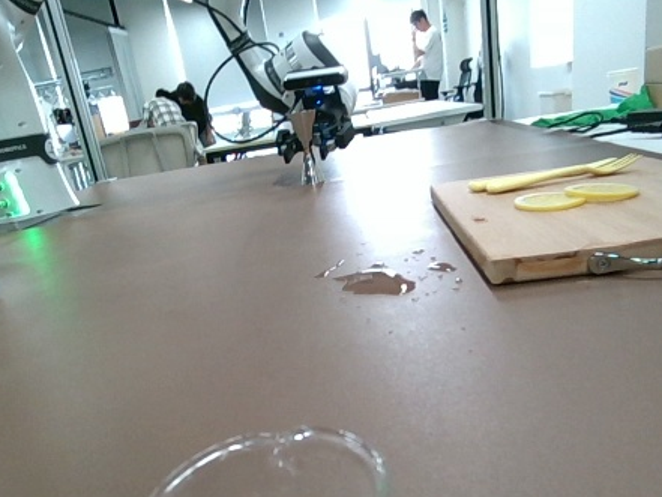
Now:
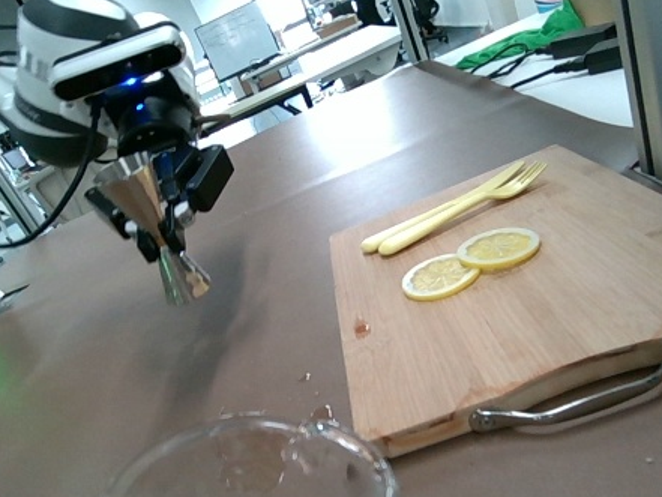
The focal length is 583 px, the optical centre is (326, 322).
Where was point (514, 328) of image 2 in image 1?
[623, 222]
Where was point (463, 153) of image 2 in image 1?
[548, 163]
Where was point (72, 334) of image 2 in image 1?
[162, 227]
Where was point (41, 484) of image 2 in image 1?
[159, 289]
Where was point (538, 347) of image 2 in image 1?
[647, 229]
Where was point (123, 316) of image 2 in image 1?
[216, 220]
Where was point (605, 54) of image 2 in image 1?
out of view
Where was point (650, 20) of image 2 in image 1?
out of view
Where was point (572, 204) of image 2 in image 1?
out of view
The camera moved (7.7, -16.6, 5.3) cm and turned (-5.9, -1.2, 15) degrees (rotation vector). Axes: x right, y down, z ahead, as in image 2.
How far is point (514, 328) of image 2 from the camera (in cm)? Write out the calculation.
Match in image 1: (623, 222)
Lens distortion: small
With the camera's turn undone = (623, 222) rotated by (5.9, 1.2, -15) degrees = (602, 79)
Disparity in y = 79 - 328 = -249 px
Pixels from centre = 79 - 322 = -243 px
Depth = (focal length · move down - pixels from centre · move ahead) / disparity = (583 · (-16.6) - (-243) · 5.3) / (-249) = (-9677.8 - (-1287.9)) / (-249) = -8389.9 / (-249) = 33.7 cm
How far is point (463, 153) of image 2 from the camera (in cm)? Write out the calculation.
Match in image 1: (548, 163)
Lens distortion: small
With the camera's turn undone = (548, 163) rotated by (5.9, 1.2, -15) degrees = (512, 38)
Disparity in y = 38 - 153 = -115 px
Pixels from centre = 38 - 322 = -284 px
Depth = (focal length · move down - pixels from centre · move ahead) / disparity = (583 · (-16.6) - (-284) · 5.3) / (-115) = (-9677.8 - (-1505.2)) / (-115) = -8172.6 / (-115) = 71.1 cm
